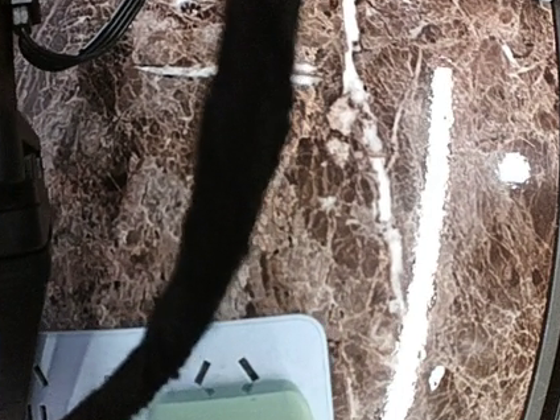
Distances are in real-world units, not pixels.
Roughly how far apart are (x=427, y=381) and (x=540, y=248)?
70 millimetres

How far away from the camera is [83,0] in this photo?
0.579 ft

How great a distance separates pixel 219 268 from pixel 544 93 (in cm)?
15.6

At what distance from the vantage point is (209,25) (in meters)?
0.174

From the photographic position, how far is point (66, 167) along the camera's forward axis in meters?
0.168

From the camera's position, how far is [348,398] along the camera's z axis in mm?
160

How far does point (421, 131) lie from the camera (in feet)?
0.557

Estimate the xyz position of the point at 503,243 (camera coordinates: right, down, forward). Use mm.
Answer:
(89, 13, 165)

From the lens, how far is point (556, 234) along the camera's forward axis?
166 millimetres

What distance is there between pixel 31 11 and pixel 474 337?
0.614 feet

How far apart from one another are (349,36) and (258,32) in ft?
0.121

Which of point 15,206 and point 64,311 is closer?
point 15,206

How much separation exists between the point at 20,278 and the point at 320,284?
0.351ft

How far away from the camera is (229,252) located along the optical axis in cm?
16.5

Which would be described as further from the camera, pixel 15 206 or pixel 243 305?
pixel 243 305

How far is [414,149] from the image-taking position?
16.9 cm

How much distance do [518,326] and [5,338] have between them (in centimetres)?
17.6

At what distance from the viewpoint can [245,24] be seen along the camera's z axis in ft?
0.572

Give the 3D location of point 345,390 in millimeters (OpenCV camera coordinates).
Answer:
(26, 67, 160)

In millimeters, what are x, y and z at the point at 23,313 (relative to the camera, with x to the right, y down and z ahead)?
(-56, 23, 87)
